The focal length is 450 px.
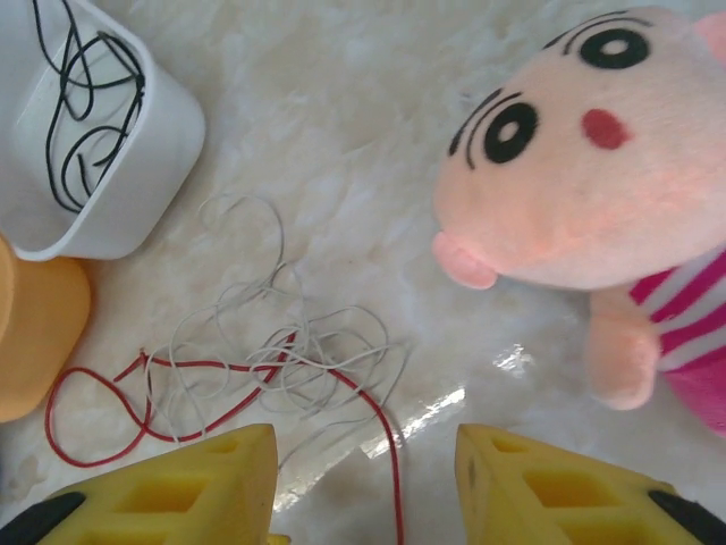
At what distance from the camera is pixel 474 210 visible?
16.9 centimetres

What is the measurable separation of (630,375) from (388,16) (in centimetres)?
25.2

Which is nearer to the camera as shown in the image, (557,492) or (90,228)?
(557,492)

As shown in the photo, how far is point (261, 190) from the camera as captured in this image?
303 mm

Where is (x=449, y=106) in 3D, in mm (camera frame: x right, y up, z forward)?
(51, 100, 261)

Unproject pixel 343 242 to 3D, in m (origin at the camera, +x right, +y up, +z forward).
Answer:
(-0.012, 0.021, 0.275)

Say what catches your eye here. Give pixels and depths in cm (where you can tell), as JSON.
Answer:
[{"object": "pink plush toy", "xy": [579, 181], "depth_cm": 14.3}, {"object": "red cable", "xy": [196, 363]}]

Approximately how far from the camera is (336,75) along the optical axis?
293mm

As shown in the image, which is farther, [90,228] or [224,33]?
[224,33]

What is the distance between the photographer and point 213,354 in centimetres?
29.9

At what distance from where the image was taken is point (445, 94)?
0.263 m

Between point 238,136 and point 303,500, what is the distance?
0.244 meters

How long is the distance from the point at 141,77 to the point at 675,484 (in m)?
0.418

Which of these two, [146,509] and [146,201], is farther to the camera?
[146,201]

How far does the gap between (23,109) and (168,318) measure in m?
0.268

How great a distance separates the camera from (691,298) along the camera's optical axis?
0.148m

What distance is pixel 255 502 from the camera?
78 mm

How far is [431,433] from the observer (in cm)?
23.8
